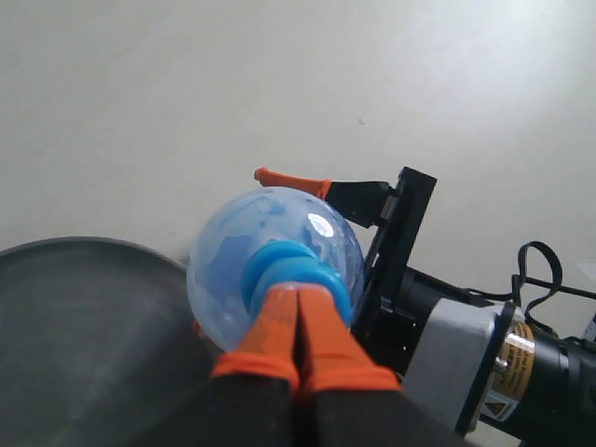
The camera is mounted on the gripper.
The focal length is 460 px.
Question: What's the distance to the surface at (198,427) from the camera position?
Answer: 0.06 m.

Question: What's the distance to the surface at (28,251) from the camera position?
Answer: 0.33 m.

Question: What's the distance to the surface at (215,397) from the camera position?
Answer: 0.07 m.

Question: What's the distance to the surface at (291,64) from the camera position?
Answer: 0.43 m.

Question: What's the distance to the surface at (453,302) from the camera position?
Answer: 0.23 m.

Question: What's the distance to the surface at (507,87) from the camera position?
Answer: 0.49 m.

